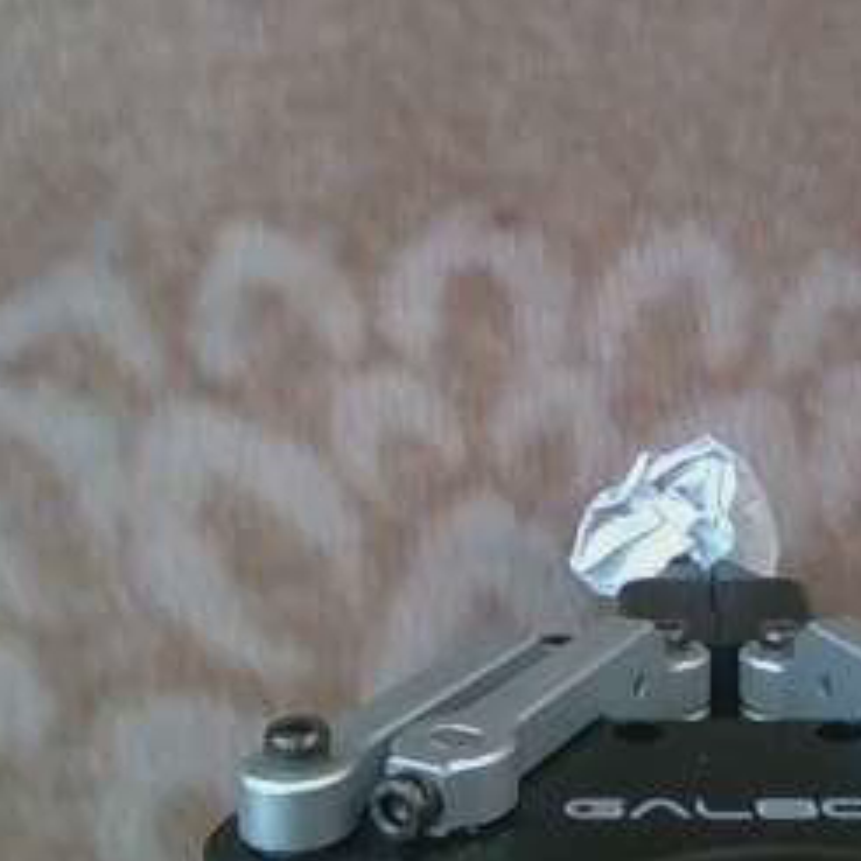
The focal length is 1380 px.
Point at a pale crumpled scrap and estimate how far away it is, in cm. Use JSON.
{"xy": [670, 502], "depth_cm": 23.4}
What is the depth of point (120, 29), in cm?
36.1
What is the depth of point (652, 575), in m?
0.220
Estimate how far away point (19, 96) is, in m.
0.333
